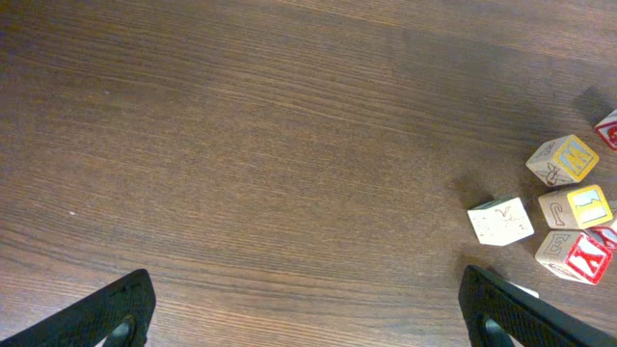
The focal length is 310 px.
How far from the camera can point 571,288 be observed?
0.27m

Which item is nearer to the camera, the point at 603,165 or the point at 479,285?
the point at 479,285

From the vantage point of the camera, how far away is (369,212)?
270 millimetres

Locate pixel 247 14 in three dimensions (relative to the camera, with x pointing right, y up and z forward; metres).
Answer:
(-0.059, 0.152, 0.296)

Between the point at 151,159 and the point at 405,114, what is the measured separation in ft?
0.75

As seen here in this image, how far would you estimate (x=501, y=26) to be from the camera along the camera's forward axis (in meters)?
0.31

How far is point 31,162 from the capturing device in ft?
0.87

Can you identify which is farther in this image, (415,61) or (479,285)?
(415,61)

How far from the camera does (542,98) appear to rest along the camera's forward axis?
29.5 centimetres

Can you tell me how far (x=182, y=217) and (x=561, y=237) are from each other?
31.7 cm

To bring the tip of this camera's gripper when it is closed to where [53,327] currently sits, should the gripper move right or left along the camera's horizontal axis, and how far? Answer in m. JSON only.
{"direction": "left", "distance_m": 0.050}

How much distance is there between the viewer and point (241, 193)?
268 millimetres

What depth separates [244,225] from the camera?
0.26m

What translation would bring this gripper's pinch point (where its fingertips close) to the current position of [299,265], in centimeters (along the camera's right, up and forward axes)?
(-0.8, -4.2, 16.5)

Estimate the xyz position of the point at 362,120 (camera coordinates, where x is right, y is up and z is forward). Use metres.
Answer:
(0.047, 0.049, 0.284)

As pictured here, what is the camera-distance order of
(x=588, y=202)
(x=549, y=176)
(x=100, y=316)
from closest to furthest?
1. (x=100, y=316)
2. (x=588, y=202)
3. (x=549, y=176)

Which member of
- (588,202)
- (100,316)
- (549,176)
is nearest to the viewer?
(100,316)

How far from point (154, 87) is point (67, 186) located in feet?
0.37

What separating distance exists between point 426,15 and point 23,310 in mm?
435

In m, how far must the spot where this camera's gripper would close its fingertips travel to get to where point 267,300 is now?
0.18

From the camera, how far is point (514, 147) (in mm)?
286

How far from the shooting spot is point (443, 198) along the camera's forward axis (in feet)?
0.90

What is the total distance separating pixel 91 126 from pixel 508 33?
0.40 m

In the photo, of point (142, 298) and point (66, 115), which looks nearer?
point (142, 298)

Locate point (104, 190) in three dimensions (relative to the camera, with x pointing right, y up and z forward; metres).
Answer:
(-0.174, -0.013, 0.264)

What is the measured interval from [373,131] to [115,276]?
0.820 feet

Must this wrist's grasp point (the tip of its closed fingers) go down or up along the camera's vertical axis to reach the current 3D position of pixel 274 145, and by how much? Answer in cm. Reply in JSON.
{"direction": "up", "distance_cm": 6.0}
